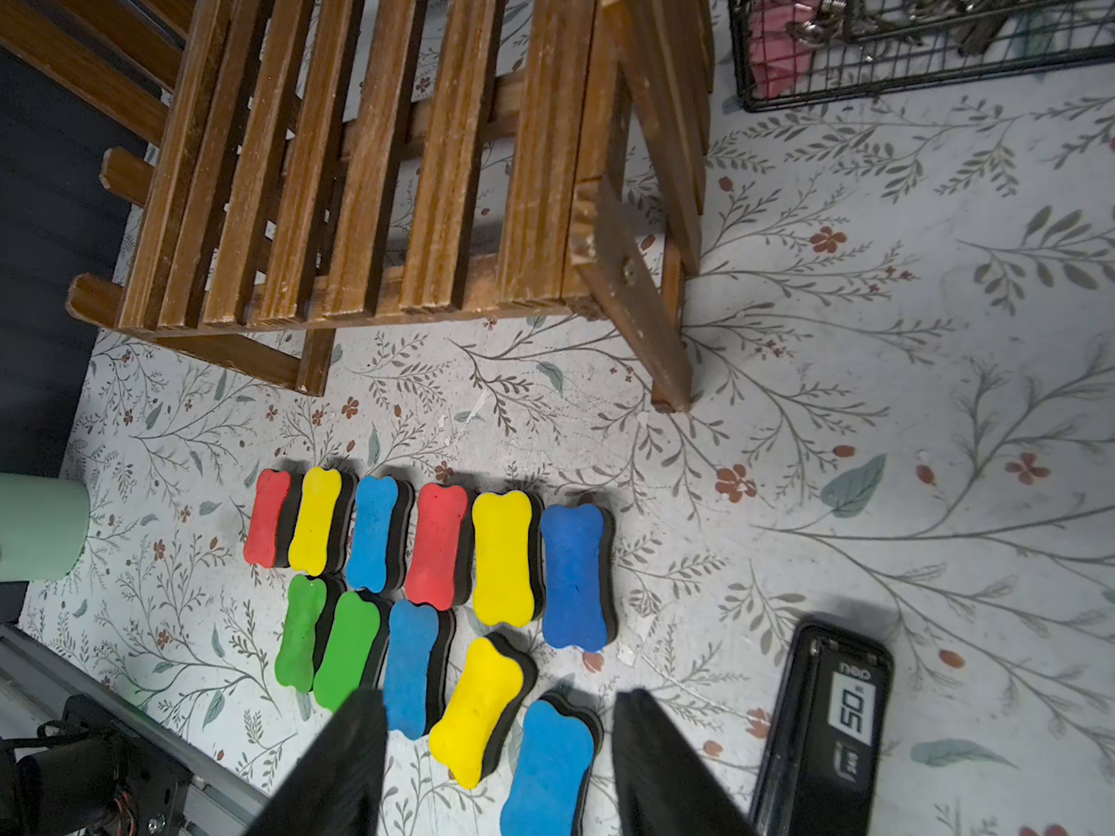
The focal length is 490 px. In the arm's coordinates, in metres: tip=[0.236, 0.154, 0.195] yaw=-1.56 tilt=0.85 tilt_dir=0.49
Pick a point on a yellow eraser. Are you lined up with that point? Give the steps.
Yellow eraser: at (503, 516)
Where the gripper would land if it went straight down: (675, 628)
Offset right in the picture ≈ -0.090 m
Offset up in the picture ≈ 0.056 m
Picture right, in the arm's axes = (cos(yaw), sin(yaw)) = (cos(-1.56), sin(-1.56)) = (0.011, -1.000)
Picture up, in the arm's axes = (-sin(yaw), cos(yaw)) = (1.000, 0.011)
Move = offset right * picture right + offset up * picture up = -0.090 * (0.011, -1.000) + 0.056 * (1.000, 0.011) = (0.055, 0.091) m
Target = tip + move = (0.236, 0.154) + (0.055, 0.091) = (0.291, 0.245) m
Distance to move = sqrt(0.055^2 + 0.091^2) = 0.106 m
Lined up (within 0.02 m)? 0.106 >= 0.02, so no
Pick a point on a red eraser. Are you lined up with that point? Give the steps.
Red eraser: at (272, 485)
Where the gripper would land if it went straight down: (675, 628)
Offset right in the picture ≈ -0.296 m
Offset up in the picture ≈ 0.087 m
Picture right, in the arm's axes = (cos(yaw), sin(yaw)) = (cos(-1.56), sin(-1.56)) = (0.011, -1.000)
Picture up, in the arm's axes = (-sin(yaw), cos(yaw)) = (1.000, 0.011)
Move = offset right * picture right + offset up * picture up = -0.296 * (0.011, -1.000) + 0.087 * (1.000, 0.011) = (0.084, 0.297) m
Target = tip + move = (0.236, 0.154) + (0.084, 0.297) = (0.320, 0.451) m
Distance to move = sqrt(0.084^2 + 0.297^2) = 0.309 m
Lined up (within 0.02 m)? 0.309 >= 0.02, so no
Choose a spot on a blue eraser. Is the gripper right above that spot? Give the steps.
Blue eraser: at (576, 530)
Where the gripper would land if it went straight down: (675, 628)
Offset right in the picture ≈ -0.045 m
Offset up in the picture ≈ 0.046 m
Picture right, in the arm's axes = (cos(yaw), sin(yaw)) = (cos(-1.56), sin(-1.56)) = (0.011, -1.000)
Picture up, in the arm's axes = (-sin(yaw), cos(yaw)) = (1.000, 0.011)
Move = offset right * picture right + offset up * picture up = -0.045 * (0.011, -1.000) + 0.046 * (1.000, 0.011) = (0.046, 0.046) m
Target = tip + move = (0.236, 0.154) + (0.046, 0.046) = (0.282, 0.200) m
Distance to move = sqrt(0.046^2 + 0.046^2) = 0.065 m
Lined up (within 0.02 m)? 0.065 >= 0.02, so no
